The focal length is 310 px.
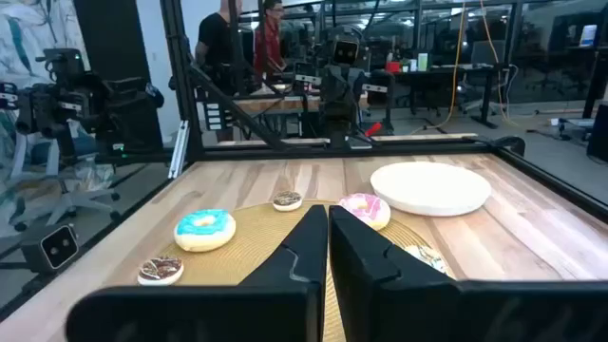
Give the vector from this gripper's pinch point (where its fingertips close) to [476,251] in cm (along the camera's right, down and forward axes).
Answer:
(20.8, 8.4, 27.7)

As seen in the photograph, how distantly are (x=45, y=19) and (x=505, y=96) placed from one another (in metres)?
5.498

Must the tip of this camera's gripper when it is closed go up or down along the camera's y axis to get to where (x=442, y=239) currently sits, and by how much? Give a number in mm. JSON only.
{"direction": "down", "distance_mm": 75}

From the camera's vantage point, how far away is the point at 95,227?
2137 mm

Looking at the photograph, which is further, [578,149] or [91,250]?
[578,149]

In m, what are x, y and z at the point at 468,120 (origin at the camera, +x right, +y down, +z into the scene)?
(2.522, -0.754, 4.674)

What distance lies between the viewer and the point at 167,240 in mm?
448

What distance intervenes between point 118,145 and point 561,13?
5.579 meters

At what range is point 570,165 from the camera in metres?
2.833

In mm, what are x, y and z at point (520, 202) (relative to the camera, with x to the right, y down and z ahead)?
(351, 53, 495)

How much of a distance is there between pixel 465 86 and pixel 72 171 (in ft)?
16.832

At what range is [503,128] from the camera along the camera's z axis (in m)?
4.096

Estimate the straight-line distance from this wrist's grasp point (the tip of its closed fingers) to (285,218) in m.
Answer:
0.386

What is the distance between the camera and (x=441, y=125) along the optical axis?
443.3 centimetres

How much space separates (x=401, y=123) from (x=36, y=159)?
4.161 metres

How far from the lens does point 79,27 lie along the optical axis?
267.4cm

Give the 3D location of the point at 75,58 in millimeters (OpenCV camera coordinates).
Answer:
(-520, -255, 702)

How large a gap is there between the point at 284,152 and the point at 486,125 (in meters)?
4.470

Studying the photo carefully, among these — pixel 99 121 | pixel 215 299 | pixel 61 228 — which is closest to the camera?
pixel 215 299

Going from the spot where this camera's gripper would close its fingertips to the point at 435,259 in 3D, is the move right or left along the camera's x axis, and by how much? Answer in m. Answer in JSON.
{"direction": "right", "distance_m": 0.140}

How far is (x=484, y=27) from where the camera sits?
13.732 ft

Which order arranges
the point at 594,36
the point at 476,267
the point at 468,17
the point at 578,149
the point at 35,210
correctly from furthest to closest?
the point at 468,17, the point at 594,36, the point at 578,149, the point at 35,210, the point at 476,267

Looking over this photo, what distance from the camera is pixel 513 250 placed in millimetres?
384

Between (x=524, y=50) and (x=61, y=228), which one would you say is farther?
(x=524, y=50)

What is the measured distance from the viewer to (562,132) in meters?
3.775

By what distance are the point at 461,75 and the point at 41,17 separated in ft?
15.991

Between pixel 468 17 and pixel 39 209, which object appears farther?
pixel 468 17
